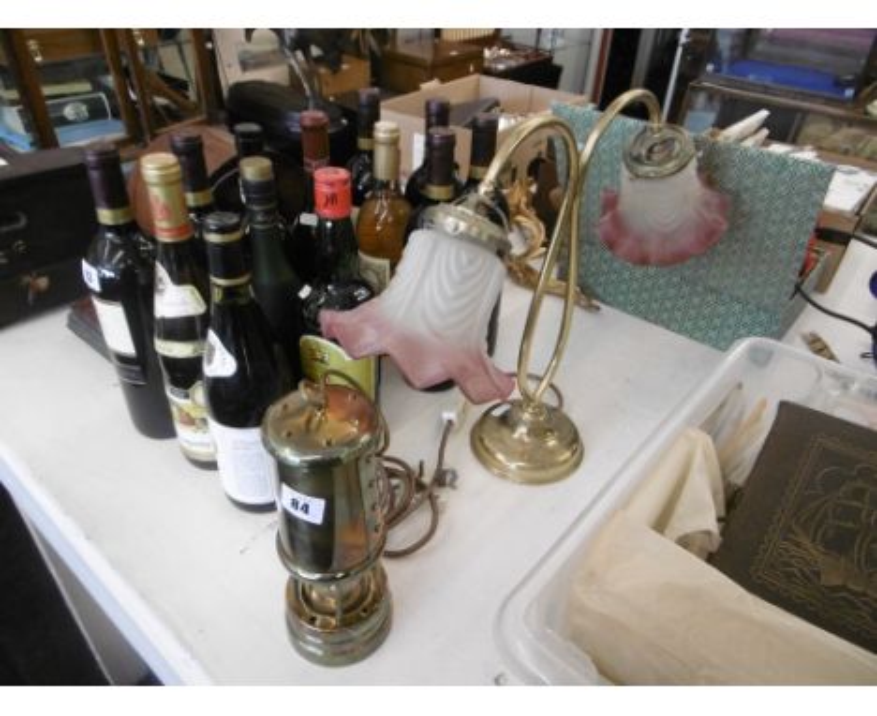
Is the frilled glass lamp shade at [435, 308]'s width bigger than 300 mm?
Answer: No.
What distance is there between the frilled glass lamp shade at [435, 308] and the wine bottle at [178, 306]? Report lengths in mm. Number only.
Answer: 285
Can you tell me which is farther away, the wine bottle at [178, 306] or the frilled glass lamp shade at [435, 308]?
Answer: wine bottle
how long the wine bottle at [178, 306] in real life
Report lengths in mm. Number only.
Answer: 296
